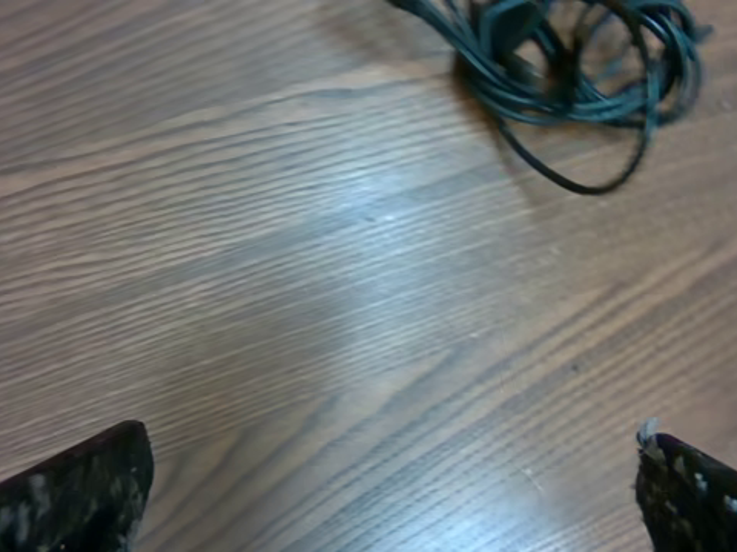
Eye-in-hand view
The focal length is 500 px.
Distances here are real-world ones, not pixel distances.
A straight line from the spot at x=452, y=98 to the spot at x=528, y=322 would be 13.4 centimetres long.
The distance between the lens and the spot at x=452, y=98 is 28.0 centimetres.
In the real scene, the spot at x=313, y=25 and the spot at x=63, y=381 are separated by 22.4 centimetres, point to point.
